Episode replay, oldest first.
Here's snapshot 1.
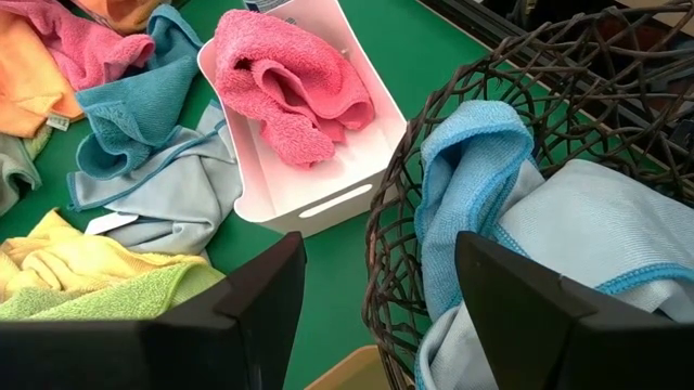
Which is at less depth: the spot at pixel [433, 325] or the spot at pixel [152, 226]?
the spot at pixel [433, 325]

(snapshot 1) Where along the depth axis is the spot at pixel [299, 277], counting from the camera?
9 centimetres

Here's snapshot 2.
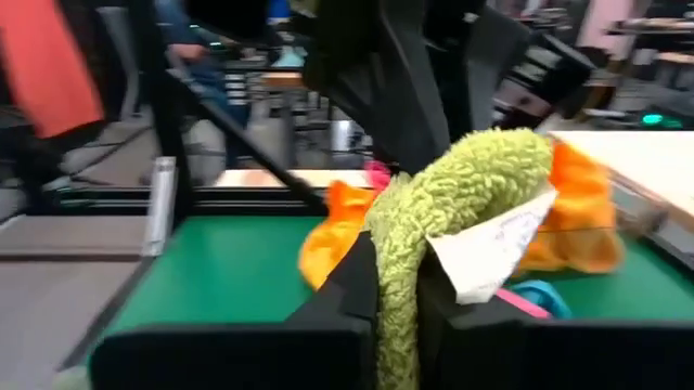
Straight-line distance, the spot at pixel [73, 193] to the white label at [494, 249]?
72 centimetres

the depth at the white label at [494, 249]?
7 centimetres

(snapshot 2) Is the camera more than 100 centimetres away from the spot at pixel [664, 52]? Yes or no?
yes

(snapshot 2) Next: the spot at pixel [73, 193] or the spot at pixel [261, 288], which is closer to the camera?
the spot at pixel [261, 288]

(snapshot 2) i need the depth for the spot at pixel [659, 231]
55 centimetres

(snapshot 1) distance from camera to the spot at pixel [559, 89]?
26 centimetres

